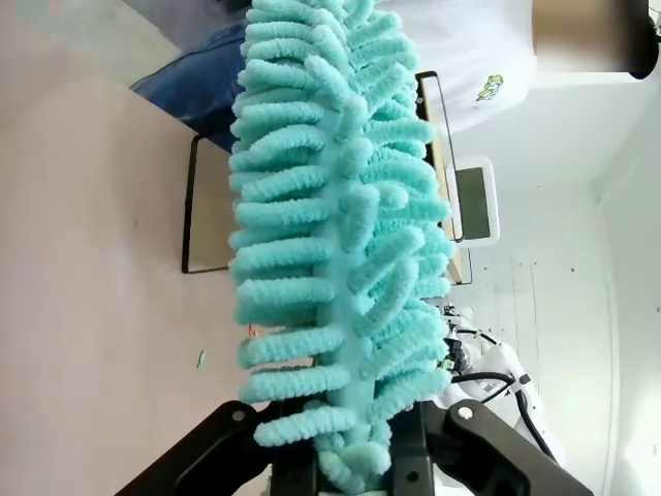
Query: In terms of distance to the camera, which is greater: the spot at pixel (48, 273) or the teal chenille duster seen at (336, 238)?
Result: the spot at pixel (48, 273)
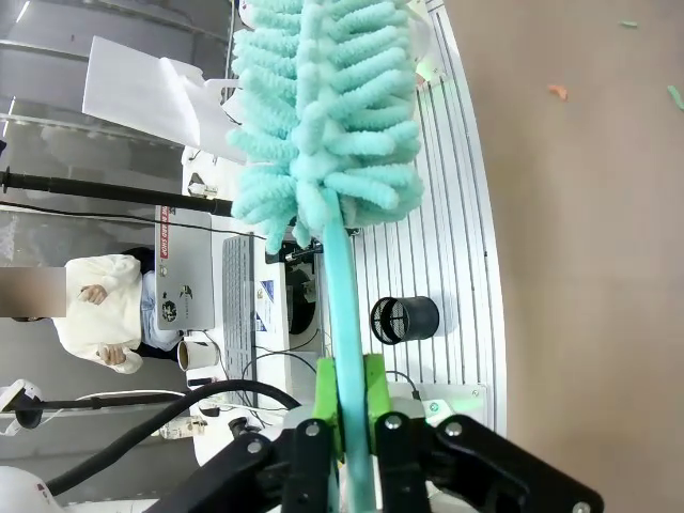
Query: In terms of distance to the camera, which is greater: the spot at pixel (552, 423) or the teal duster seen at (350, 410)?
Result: the spot at pixel (552, 423)
